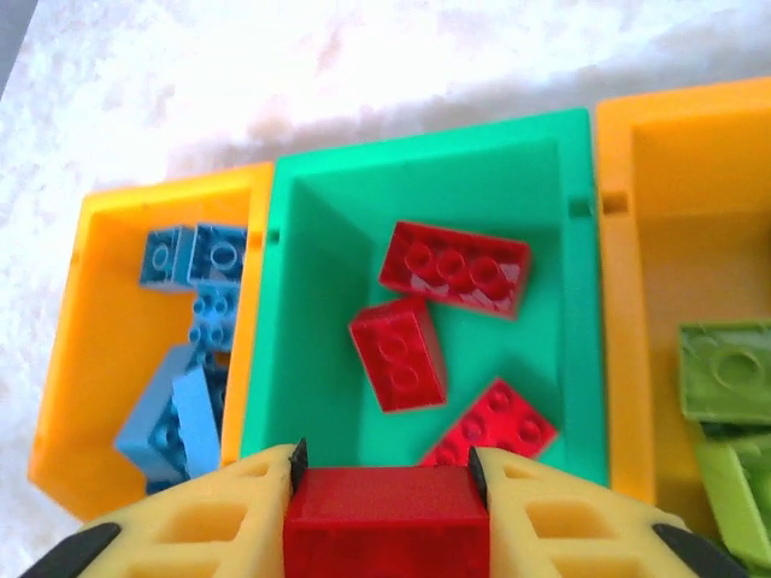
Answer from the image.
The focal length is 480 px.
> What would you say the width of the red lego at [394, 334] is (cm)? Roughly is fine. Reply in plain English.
A grasp on the red lego at [394, 334] requires a jaw opening of about 3 cm.
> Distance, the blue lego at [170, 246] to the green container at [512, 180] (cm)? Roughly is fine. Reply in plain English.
distance from the blue lego at [170, 246] to the green container at [512, 180] is roughly 18 cm
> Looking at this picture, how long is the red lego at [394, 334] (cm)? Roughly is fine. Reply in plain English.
Along its longest axis, the red lego at [394, 334] measures 5 cm.
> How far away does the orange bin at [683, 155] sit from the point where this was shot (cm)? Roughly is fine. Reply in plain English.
The orange bin at [683, 155] appears at a camera distance of 16 cm.
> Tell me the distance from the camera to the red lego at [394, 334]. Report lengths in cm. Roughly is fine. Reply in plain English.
The image puts the red lego at [394, 334] at a depth of 21 cm.
